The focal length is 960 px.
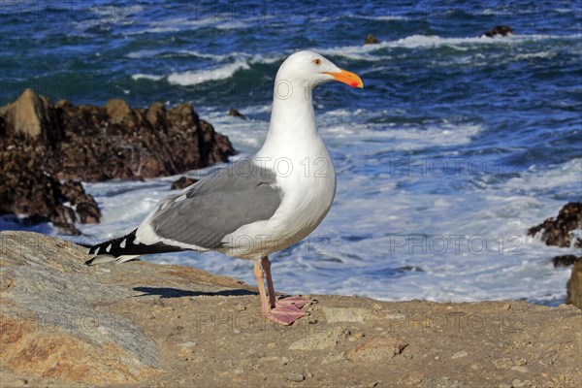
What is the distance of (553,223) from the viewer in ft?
43.8

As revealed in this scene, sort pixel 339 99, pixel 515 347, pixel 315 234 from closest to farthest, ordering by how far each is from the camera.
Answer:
pixel 515 347, pixel 315 234, pixel 339 99

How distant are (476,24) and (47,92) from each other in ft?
62.4

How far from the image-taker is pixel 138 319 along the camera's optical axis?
6.20 meters

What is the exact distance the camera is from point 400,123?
21.9 metres

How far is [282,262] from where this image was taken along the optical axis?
13016 mm

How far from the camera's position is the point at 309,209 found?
19.7 ft

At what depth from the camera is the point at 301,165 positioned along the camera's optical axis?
237 inches

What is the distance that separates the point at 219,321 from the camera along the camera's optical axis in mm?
6168

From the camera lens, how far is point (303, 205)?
5953 millimetres

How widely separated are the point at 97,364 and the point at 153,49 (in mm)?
29310

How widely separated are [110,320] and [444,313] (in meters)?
2.18

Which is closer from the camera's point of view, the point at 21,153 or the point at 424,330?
the point at 424,330

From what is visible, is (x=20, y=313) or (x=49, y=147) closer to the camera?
(x=20, y=313)

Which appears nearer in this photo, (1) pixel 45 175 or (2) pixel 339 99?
(1) pixel 45 175

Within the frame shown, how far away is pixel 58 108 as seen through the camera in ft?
58.4

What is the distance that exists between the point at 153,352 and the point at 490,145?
1455 centimetres

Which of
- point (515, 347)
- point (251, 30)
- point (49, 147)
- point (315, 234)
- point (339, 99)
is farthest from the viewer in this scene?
point (251, 30)

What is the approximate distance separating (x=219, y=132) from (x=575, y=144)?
7563mm

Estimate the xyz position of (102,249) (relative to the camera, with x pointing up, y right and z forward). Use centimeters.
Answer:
(-37, -126, 639)

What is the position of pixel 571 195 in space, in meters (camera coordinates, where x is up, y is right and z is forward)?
(-0.02, 4.51, 15.41)

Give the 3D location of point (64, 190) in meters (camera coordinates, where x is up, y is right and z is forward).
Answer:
(0.05, -3.60, 15.27)

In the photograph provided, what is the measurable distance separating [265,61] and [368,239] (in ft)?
59.2
